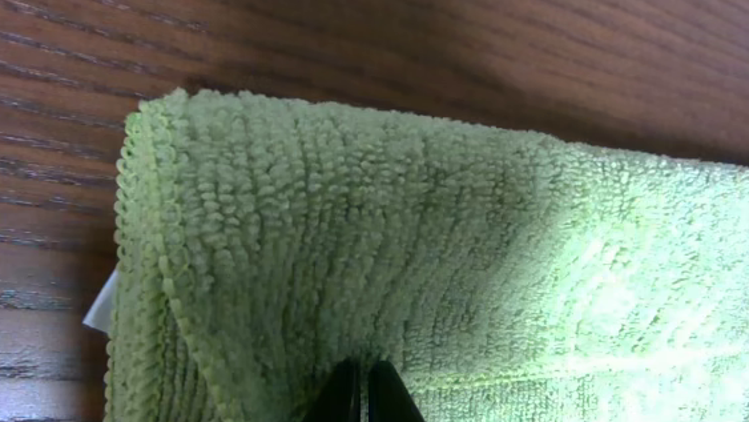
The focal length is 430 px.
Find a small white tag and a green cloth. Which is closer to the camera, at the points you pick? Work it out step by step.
Small white tag: pixel (99, 316), depth ≈ 8.0 cm
Green cloth: pixel (551, 269), depth ≈ 10.6 cm
Comparison: 8.0 < 10.6
Answer: small white tag
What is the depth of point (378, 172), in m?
0.085
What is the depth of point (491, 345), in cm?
10.4
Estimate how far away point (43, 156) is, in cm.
7.5
